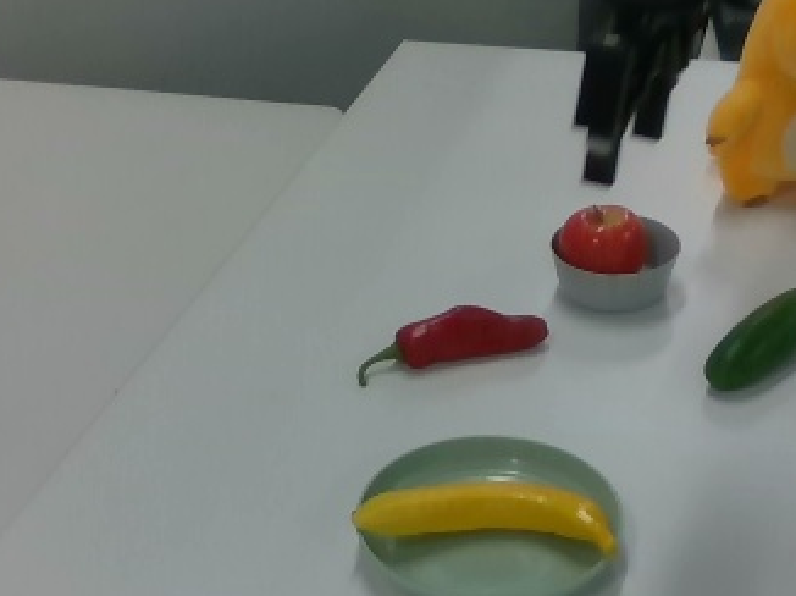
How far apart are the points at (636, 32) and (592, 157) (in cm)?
8.4
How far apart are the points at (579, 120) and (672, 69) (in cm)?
11.0
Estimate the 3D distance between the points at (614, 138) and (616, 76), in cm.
5.2
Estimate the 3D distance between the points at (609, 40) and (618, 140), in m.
0.07
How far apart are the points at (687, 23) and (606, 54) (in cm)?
12.8
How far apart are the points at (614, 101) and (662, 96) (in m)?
0.12
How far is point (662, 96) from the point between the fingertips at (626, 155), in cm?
5.2
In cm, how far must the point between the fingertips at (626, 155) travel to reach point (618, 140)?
6.0
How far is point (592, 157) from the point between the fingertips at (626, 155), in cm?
6.0
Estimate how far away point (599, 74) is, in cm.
93.2
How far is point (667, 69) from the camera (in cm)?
101.6
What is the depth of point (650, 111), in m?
1.05
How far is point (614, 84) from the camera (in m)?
0.93
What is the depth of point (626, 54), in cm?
91.7
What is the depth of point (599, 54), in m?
0.93
